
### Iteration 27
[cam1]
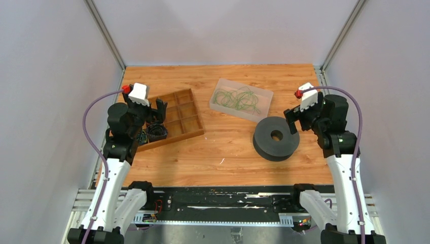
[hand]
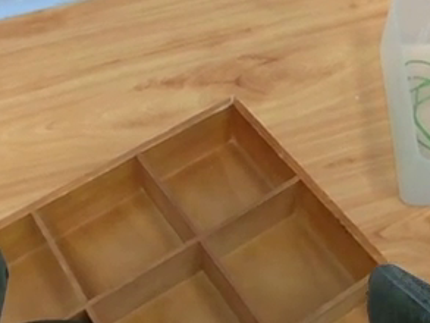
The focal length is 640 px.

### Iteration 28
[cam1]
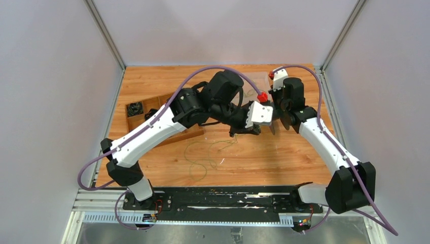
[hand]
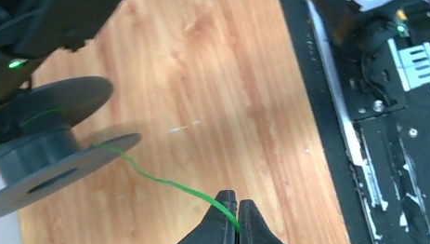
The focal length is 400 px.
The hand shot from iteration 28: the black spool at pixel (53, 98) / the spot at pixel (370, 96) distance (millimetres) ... 353
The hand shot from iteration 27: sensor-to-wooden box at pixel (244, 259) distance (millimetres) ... 453
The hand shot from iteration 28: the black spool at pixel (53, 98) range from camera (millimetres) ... 350
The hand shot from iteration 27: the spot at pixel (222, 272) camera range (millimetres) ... 422
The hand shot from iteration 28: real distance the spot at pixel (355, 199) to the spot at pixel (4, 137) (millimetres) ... 373
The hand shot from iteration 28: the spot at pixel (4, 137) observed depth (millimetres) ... 301
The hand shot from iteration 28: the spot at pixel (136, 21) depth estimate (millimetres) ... 592
